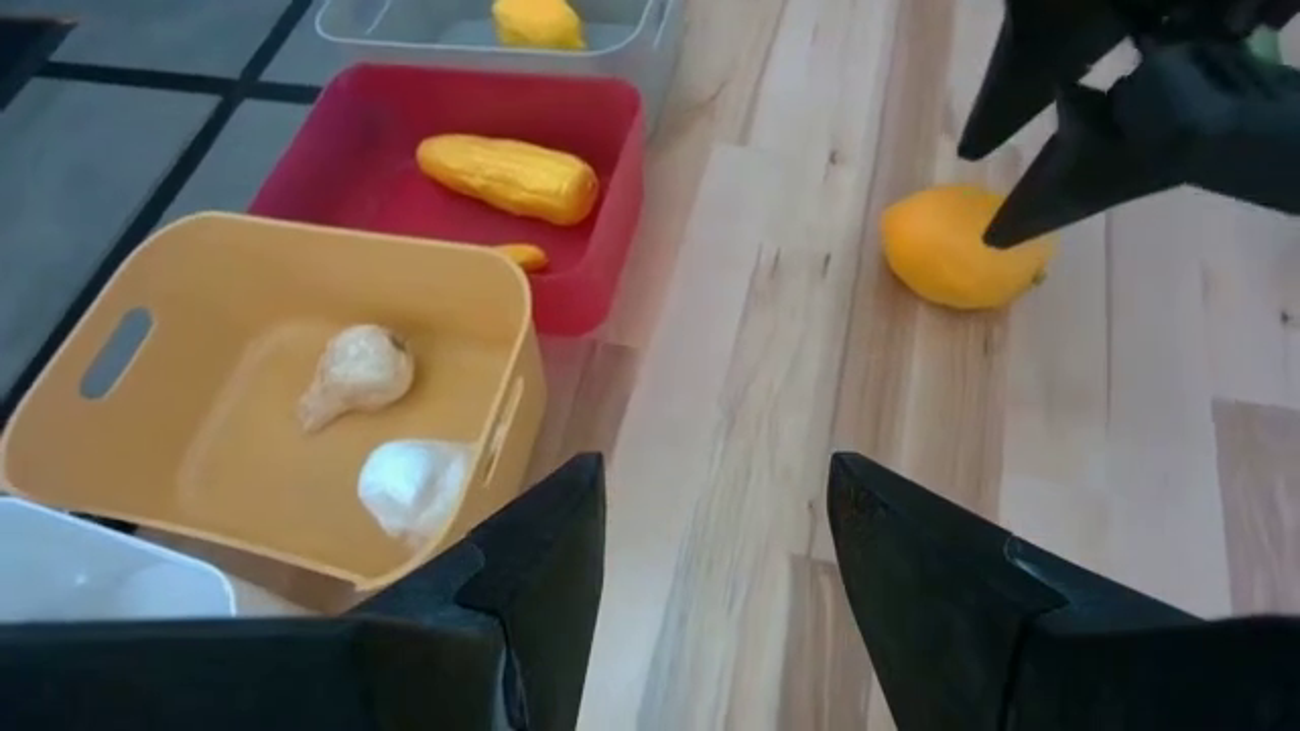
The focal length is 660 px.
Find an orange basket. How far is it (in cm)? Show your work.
Pixel: (155, 439)
Endpoints: (80, 325), (528, 448)
Span in pixels = √((528 - 80)² + (448 - 325)²) = 465 px
True span ≈ 20.7 cm
Distance = focal length · true span / span in pixels = 660 · 20.7 / 465 = 29.4 cm
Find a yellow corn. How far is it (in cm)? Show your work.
Pixel: (525, 179)
Endpoints: (498, 208), (515, 141)
Span in pixels = √((515 - 498)² + (208 - 141)²) = 69 px
True span ≈ 3.8 cm
Distance = focal length · true span / span in pixels = 660 · 3.8 / 69 = 36.3 cm
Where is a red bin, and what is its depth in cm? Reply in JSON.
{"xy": [346, 181], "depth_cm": 39.2}
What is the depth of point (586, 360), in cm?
34.4
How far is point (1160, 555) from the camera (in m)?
0.27
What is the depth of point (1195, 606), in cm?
26.1
